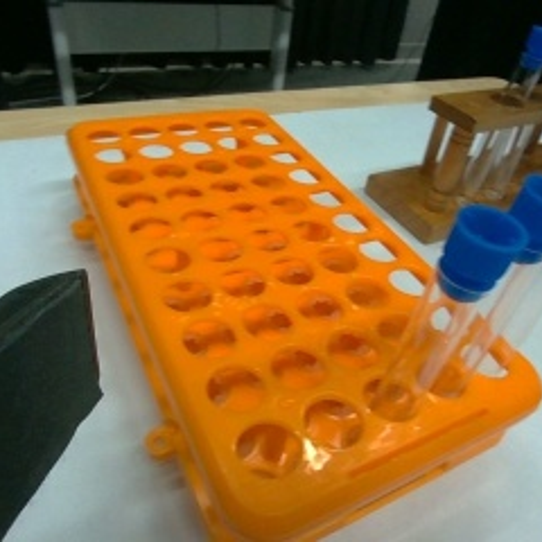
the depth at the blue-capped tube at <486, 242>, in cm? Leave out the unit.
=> 10.5
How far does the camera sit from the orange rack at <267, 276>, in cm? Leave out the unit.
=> 19.7
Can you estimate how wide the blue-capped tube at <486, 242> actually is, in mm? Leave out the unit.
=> 17
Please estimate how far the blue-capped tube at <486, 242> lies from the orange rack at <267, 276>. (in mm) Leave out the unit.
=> 105
